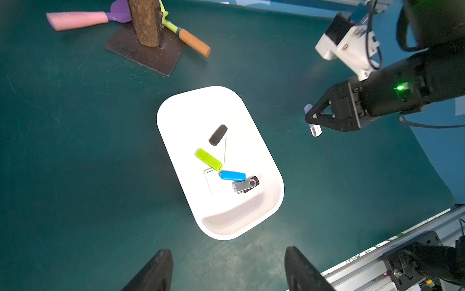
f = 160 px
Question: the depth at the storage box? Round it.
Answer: 10 inches

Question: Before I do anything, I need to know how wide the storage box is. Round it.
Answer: 6 inches

